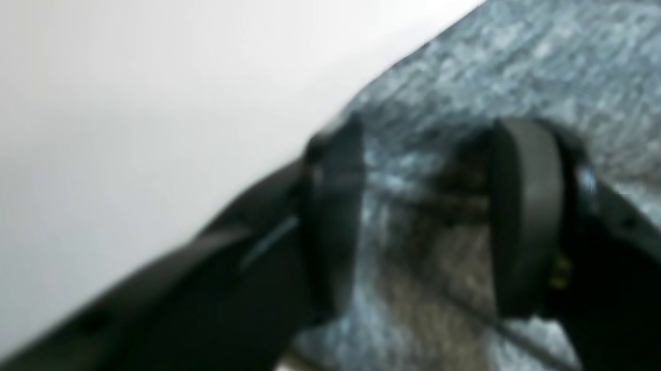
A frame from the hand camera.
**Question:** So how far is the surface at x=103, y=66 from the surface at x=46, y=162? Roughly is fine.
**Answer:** ~26mm

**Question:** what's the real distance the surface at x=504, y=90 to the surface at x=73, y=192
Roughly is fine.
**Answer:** 109mm or so.

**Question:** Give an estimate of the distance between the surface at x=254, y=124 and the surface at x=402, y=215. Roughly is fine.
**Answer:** Close to 44mm.

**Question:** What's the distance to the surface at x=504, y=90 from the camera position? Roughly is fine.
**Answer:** Maybe 119mm.

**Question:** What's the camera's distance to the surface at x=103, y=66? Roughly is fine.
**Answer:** Maybe 129mm.

